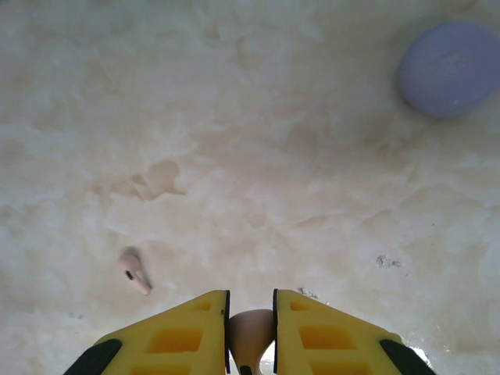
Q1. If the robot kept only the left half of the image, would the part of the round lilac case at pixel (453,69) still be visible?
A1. No

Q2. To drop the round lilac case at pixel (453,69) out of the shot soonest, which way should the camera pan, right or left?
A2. Left

